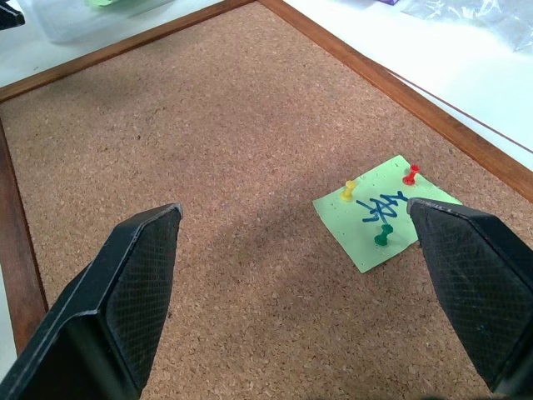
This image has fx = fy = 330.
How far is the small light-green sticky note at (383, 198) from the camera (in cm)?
20.0
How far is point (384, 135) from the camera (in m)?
0.222
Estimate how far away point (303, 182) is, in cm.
20.5
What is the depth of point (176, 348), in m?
0.157
